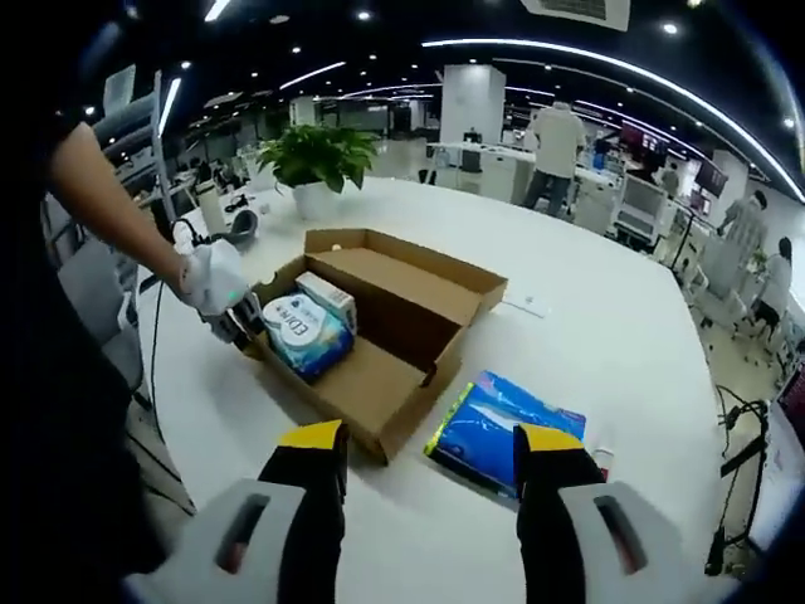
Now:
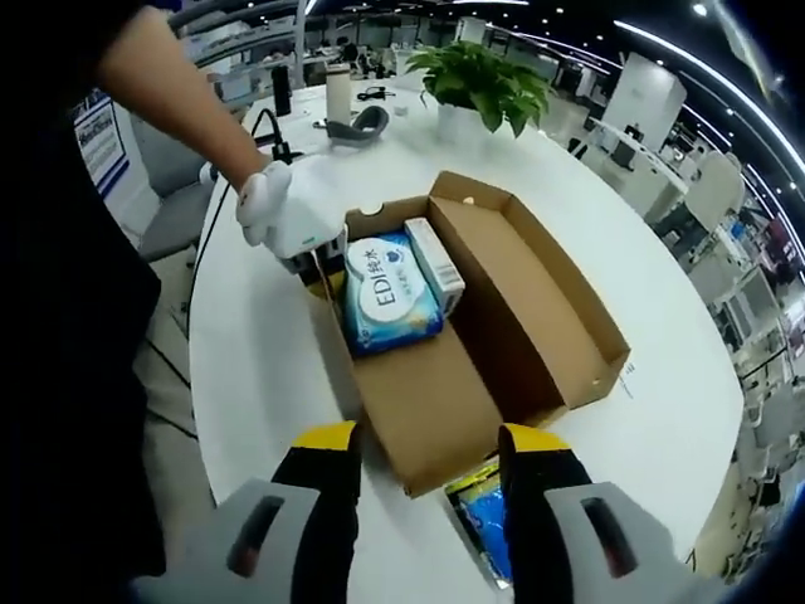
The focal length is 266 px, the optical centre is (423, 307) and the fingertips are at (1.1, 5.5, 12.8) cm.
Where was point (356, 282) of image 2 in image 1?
[276, 331]
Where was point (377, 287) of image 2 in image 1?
[292, 325]
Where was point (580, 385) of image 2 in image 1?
[471, 315]
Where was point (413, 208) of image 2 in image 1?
[297, 268]
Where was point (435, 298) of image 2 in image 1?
[337, 317]
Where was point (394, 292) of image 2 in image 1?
[305, 323]
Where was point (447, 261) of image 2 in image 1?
[334, 289]
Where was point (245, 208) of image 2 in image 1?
[187, 278]
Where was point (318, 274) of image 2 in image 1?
[247, 338]
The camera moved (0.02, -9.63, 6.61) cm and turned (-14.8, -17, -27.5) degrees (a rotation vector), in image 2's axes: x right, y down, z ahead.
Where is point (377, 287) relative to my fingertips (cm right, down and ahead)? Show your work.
Same point in image 1: (292, 325)
Lens distortion: small
Without the rotation = (292, 325) rotated by (14.8, 17, 27.5) degrees = (396, 217)
Parallax in y = 217 - 287 = -70 px
Pixels from centre = 217 - 307 = -90 px
Depth = (focal length * move down - pixels from centre * move ahead) / parallax = (266 * (-9.63) - (-90) * 6.61) / (-70) = (-2561.58 - (-594.9)) / (-70) = -1966.68 / (-70) = 28.1 cm
Right of the camera = (x - centre x) * depth / focal length = (377 - 423) * 28.1 / 266 = -4.9 cm
Down from the camera = (y - centre y) * depth / focal length = (287 - 307) * 28.1 / 266 = -2.1 cm
Offset = (right, down, depth) - fingertips = (-4.9, -2.1, 28.1) - (1.1, 5.5, 12.8) = (-6.0, -7.6, 15.3) cm
Between the fingers? no
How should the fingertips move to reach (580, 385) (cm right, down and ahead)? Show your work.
Same point in image 1: (471, 315)
Lens distortion: too large to triangulate
Estimated depth: about 22.7 cm
Right of the camera: about 15.9 cm
Down from the camera: about 7.9 cm
Offset = (right, down, depth) - fingertips = (15.9, 7.9, 22.7) - (1.1, 5.5, 12.8) = (14.8, 2.4, 9.9) cm
Between the fingers? no
